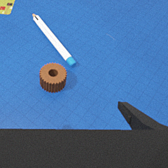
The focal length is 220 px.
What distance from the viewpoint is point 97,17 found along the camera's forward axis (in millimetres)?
325

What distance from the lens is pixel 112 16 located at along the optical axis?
0.331m

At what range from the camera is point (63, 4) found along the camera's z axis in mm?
335

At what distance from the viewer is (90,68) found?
265 millimetres

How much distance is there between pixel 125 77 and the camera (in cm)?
26.4

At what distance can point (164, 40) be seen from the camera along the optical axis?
31.3cm

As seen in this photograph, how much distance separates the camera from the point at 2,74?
24.2 centimetres

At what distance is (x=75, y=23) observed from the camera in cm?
31.0

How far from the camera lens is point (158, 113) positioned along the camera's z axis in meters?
0.242
